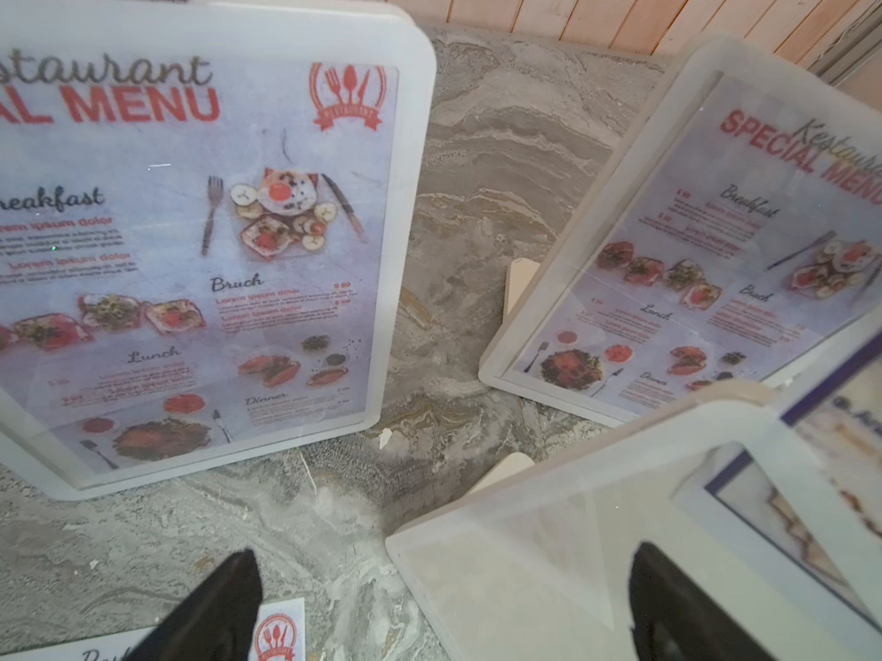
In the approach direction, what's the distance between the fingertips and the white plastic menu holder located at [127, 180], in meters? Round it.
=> 0.05 meters
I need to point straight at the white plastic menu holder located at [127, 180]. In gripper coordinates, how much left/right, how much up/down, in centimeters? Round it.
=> left: 8 centimeters and up: 7 centimeters
